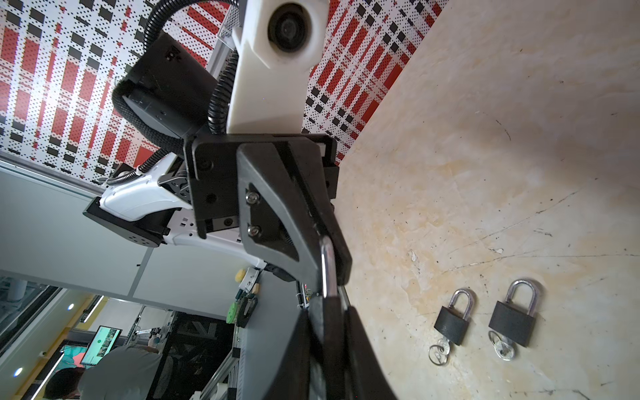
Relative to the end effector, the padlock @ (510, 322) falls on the right.
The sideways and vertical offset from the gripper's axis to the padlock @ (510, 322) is 7.5 inches to the right and 4.8 inches down.
